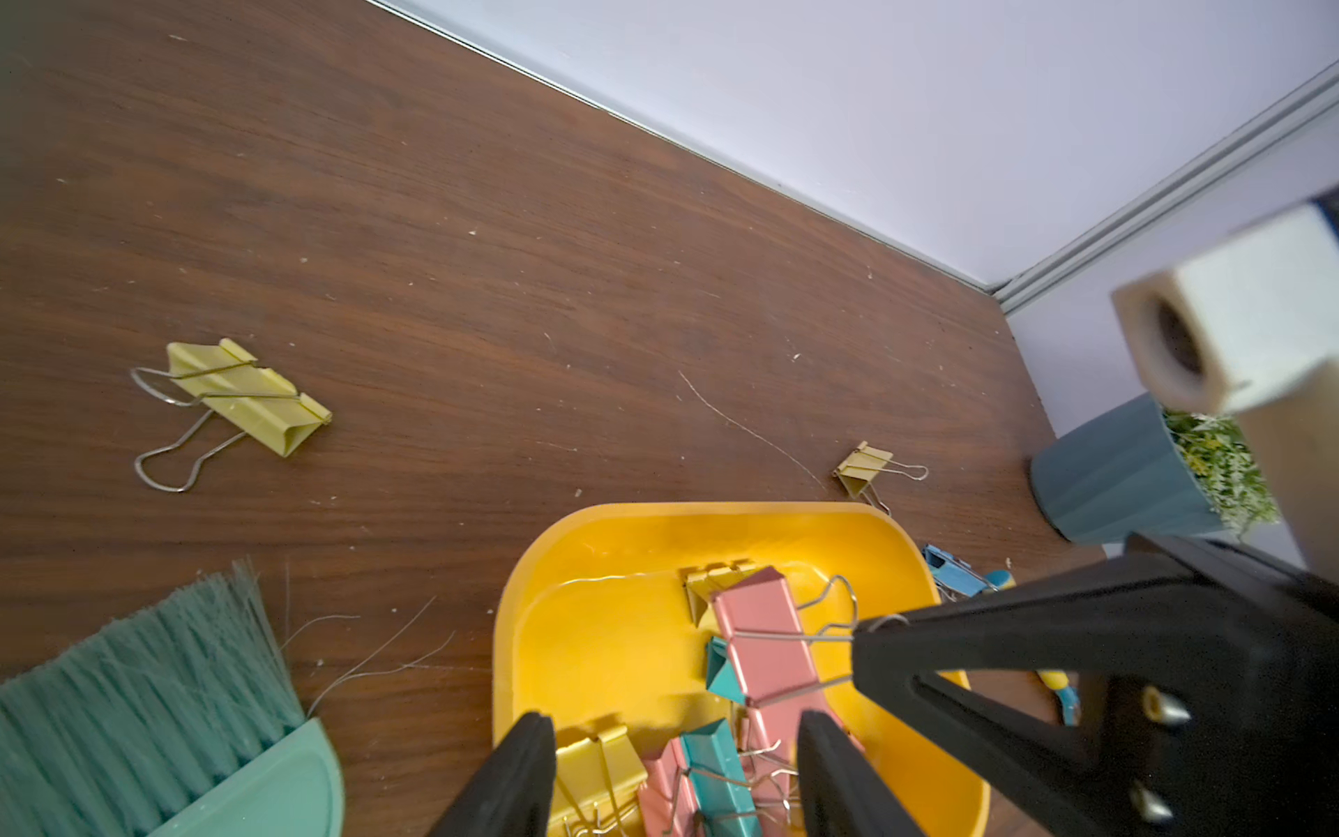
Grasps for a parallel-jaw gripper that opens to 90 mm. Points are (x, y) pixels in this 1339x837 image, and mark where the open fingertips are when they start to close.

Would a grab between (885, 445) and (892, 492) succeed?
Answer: No

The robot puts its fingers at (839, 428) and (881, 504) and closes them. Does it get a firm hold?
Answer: Yes

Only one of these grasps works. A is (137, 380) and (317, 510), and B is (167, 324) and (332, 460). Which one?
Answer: B

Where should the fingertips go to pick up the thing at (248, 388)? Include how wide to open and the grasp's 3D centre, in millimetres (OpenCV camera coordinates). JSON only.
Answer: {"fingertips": [[177, 329], [321, 458]], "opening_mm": 77, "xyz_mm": [-183, -23, 205]}

